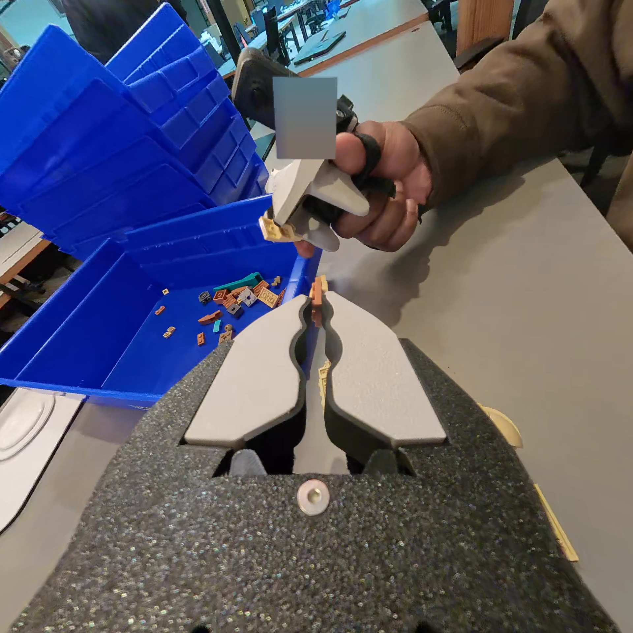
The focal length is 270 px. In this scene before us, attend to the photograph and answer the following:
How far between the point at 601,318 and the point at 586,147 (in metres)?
0.249

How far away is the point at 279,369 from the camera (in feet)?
0.273

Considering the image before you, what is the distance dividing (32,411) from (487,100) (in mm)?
643

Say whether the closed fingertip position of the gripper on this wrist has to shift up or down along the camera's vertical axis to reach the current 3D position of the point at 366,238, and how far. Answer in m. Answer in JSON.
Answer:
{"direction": "up", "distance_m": 0.060}

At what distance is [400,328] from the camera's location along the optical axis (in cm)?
24.6

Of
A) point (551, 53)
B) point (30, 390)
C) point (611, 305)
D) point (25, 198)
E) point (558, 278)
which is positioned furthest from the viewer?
point (30, 390)

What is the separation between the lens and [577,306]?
0.204 m

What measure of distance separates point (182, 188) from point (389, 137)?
24.3cm

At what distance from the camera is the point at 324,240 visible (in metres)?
0.212

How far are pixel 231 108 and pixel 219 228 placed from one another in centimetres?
24.4

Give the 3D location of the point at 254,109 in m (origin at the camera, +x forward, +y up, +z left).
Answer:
(0.232, 0.181, 0.054)

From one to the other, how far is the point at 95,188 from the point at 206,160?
13.9 centimetres

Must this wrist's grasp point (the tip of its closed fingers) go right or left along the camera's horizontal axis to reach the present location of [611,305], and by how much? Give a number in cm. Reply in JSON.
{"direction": "right", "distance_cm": 21.8}

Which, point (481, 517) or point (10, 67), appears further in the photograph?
point (10, 67)

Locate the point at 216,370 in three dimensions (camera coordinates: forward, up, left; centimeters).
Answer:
(8.3, -1.7, 3.1)

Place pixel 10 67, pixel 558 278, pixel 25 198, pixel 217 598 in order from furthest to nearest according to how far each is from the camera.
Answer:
pixel 10 67 → pixel 25 198 → pixel 558 278 → pixel 217 598

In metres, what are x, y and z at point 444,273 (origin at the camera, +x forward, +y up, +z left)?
(0.264, 0.043, -0.127)

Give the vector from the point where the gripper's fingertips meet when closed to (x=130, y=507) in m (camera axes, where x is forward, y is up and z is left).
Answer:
(-0.092, -0.047, 0.036)

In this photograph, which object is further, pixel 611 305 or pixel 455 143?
pixel 455 143

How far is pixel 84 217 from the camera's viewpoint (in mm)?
363

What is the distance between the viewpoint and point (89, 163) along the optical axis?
301 millimetres

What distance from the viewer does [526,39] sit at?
0.263m

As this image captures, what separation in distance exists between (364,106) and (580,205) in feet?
2.353

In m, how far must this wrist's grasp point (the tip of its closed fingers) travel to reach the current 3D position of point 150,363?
0.290

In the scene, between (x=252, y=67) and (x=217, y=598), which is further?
(x=252, y=67)

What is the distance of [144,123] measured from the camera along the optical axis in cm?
26.5

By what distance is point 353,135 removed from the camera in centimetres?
18.3
